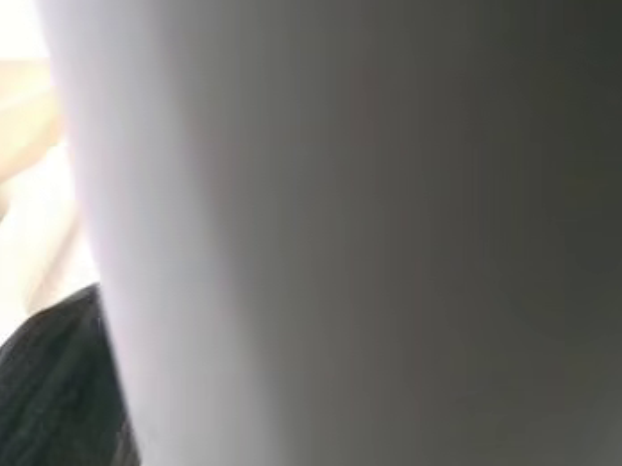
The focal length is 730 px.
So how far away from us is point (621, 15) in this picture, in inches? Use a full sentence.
Point (621, 15) sits 1.6 in from the camera.
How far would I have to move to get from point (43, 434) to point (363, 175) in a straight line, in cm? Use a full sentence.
Going straight from point (43, 434) to point (363, 175) covers 3.7 cm.
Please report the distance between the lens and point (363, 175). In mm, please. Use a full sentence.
From the viewpoint of this photo, point (363, 175) is 47 mm away.
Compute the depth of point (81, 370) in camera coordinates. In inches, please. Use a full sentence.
Point (81, 370) is at a depth of 2.7 in.
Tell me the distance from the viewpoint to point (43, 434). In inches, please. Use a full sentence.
From the lens, point (43, 434) is about 2.5 in away.
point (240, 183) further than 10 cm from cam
no
